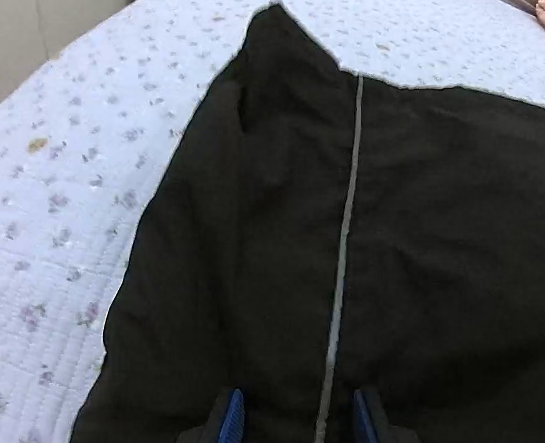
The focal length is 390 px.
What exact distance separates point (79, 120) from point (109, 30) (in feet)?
0.69

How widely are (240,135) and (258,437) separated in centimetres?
13.1

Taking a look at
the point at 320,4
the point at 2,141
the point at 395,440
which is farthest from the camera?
the point at 320,4

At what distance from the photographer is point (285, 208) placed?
0.527 ft

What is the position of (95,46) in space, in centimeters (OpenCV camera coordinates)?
(-19.9, -20.5, 37.2)

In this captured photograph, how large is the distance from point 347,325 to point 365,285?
1.7 centimetres

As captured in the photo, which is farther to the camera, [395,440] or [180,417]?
[180,417]

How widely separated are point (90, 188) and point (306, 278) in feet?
0.53

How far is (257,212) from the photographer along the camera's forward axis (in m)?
0.16

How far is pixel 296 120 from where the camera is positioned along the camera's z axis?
19.4cm

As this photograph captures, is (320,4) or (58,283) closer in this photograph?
(58,283)

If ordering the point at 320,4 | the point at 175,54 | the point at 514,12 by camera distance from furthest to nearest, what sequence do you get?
the point at 514,12
the point at 320,4
the point at 175,54

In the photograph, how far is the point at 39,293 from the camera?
17.5cm

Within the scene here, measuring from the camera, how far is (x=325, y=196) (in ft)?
0.54

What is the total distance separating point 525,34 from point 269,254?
1.04 metres

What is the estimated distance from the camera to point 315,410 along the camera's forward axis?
108 mm

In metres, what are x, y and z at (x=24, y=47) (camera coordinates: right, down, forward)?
(-0.757, -0.574, 0.922)

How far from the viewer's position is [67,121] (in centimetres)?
27.3

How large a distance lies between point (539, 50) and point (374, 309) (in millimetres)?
937

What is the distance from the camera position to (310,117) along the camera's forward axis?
19.6cm

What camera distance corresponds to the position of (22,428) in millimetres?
128

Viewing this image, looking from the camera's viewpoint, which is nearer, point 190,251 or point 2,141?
point 190,251

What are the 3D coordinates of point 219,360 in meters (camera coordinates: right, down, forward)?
(-0.018, 0.045, 0.122)
